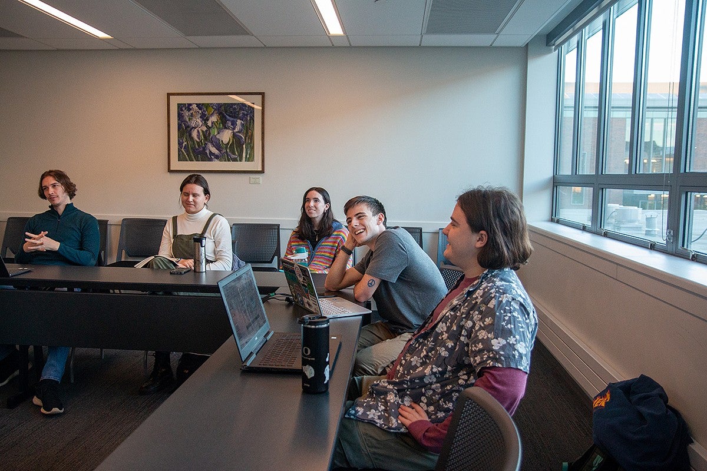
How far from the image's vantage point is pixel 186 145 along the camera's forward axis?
5211mm

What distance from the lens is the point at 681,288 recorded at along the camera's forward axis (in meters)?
2.06

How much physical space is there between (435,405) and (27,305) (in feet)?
7.86

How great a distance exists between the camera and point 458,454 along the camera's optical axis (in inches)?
40.4

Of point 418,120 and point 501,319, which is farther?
point 418,120

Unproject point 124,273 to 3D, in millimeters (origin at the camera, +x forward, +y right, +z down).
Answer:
(2941, -1332, 221)

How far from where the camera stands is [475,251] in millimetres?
1527

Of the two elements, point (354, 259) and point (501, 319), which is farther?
point (354, 259)

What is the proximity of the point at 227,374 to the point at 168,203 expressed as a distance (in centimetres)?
416

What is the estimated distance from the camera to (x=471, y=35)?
4.43 meters

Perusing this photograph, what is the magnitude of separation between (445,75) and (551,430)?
3428mm

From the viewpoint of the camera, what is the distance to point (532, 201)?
486 cm

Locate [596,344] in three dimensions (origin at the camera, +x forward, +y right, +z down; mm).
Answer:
(3014, 1445, 646)

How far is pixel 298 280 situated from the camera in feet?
7.33

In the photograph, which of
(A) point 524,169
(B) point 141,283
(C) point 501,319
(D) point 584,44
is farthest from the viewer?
(A) point 524,169

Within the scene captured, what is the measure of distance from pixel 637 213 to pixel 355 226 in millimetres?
1844

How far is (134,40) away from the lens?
482cm

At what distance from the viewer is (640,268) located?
2.42 meters

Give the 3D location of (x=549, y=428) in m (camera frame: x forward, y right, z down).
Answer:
(2.66, 1.03, 1.01)

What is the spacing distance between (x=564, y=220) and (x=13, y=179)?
18.6ft

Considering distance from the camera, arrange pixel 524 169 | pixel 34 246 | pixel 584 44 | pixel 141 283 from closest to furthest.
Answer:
pixel 141 283
pixel 34 246
pixel 584 44
pixel 524 169

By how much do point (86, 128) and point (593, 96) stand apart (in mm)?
4886

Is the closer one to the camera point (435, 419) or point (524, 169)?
point (435, 419)
